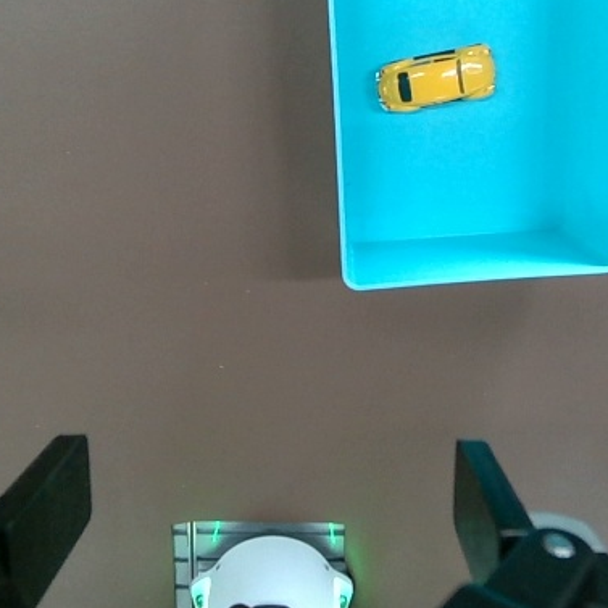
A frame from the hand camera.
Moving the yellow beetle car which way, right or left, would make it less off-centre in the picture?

left

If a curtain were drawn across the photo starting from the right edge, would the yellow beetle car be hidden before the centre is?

yes

